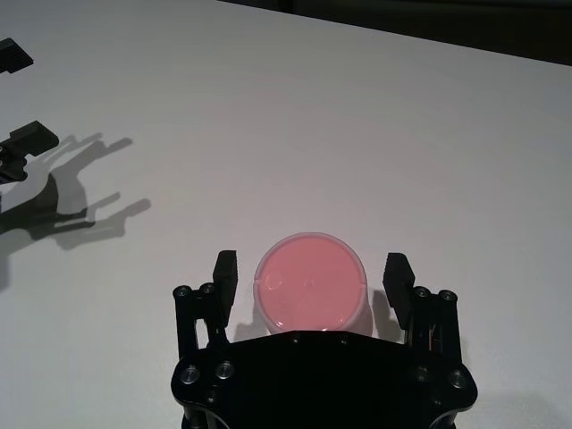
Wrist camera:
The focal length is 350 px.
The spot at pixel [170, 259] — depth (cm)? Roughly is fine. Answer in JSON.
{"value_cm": 27}

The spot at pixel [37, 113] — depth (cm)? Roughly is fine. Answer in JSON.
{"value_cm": 37}

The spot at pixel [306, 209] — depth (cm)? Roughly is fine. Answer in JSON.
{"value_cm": 28}

